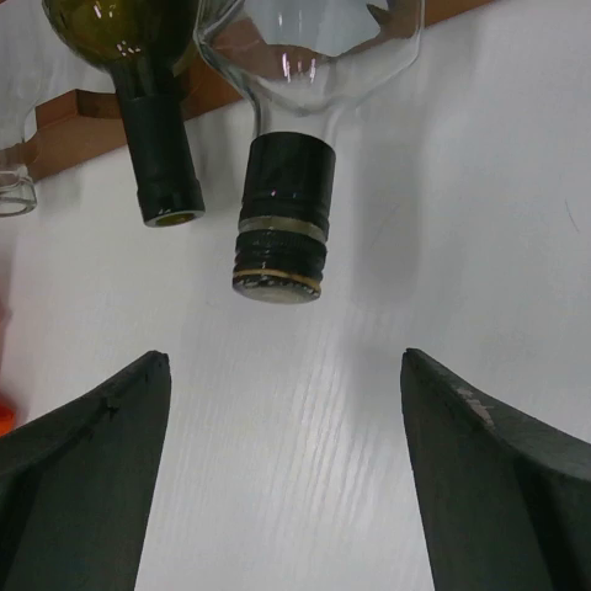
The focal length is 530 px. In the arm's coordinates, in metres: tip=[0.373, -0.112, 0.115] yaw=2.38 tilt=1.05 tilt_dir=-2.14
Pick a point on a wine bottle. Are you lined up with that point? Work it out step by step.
Wine bottle: pixel (127, 36)
Where the gripper would land if lowered straight down: (356, 364)
Error right in the picture ≈ -0.088 m
Error up in the picture ≈ 0.147 m
Picture right, in the arm's axes = (cos(yaw), sin(yaw)) = (cos(2.38), sin(2.38)) = (-0.724, 0.690)
Picture up, in the arm's axes = (-sin(yaw), cos(yaw)) = (-0.690, -0.724)
Move = error right * picture right + error up * picture up = -0.088 * (-0.724, 0.690) + 0.147 * (-0.690, -0.724) = (-0.038, -0.167) m
Goal = tip + move = (0.373, -0.112) + (-0.038, -0.167) = (0.335, -0.279) m
Length of the move = sqrt((-0.038)^2 + (-0.167)^2) = 0.171 m
Lined up (within 0.02 m)? 0.171 >= 0.02, so no
